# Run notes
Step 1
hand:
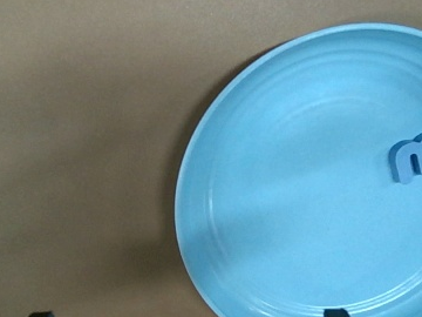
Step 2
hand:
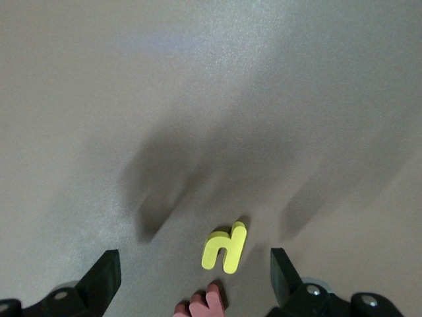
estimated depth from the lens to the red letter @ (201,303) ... 16.9cm
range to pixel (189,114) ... 15.1cm
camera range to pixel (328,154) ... 15.6cm
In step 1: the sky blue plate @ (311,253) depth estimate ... 27.6cm
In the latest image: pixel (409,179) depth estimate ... 15.9cm
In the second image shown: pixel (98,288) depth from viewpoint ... 12.1cm
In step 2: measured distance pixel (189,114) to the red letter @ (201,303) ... 12.4cm
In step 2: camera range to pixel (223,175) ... 15.8cm
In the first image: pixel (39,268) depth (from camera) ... 27.3cm
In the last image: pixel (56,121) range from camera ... 15.2cm
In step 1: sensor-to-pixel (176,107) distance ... 25.1cm
